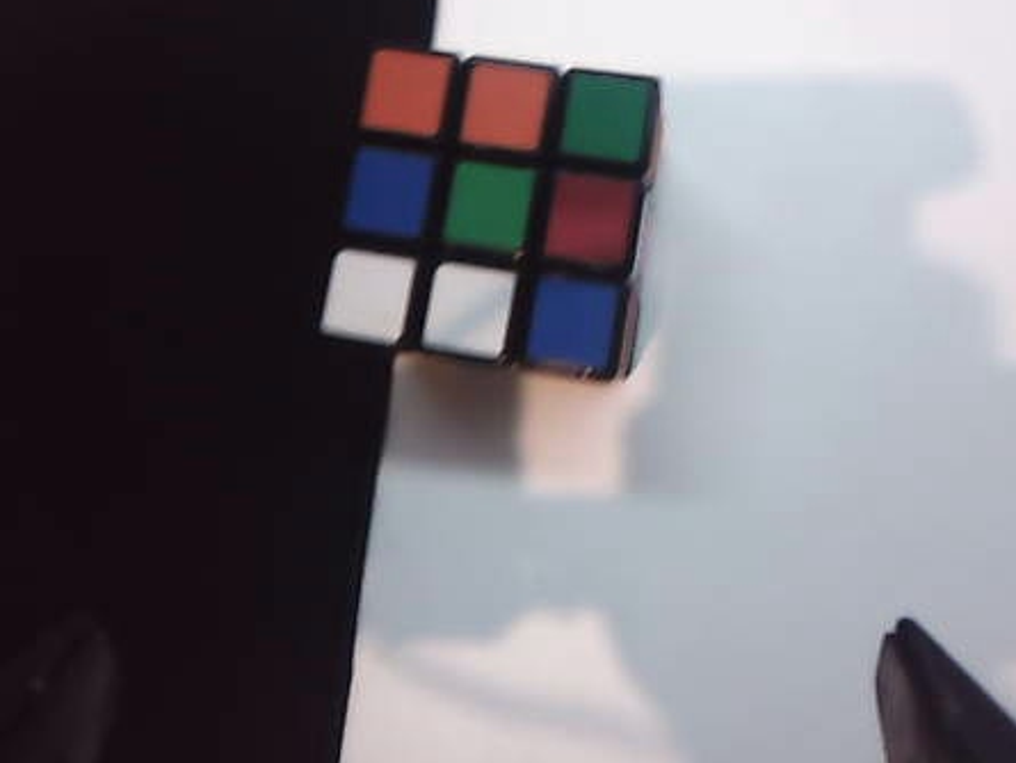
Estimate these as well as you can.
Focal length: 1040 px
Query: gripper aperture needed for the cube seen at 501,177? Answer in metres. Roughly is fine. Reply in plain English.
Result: The cube seen at 501,177 is roughly 0.06 metres across.
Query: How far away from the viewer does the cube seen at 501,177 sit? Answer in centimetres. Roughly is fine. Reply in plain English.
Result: In camera coordinates, the cube seen at 501,177 has a depth of 19 centimetres.
